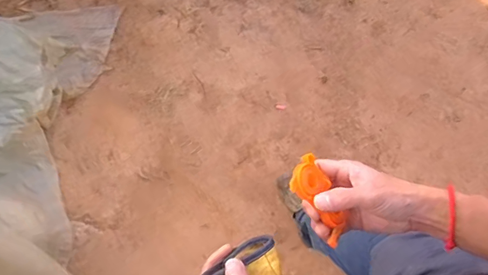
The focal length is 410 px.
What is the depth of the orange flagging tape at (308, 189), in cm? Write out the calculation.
Edges: (296, 165), (341, 234)
Physical span ≈ 8.5 cm
Span in the image = √((341 − 296)² + (234 − 165)²) = 82 px
Distance from the camera = focal length × physical span ÷ span in the image = 410 × 8.5 ÷ 82 = 42.5 cm
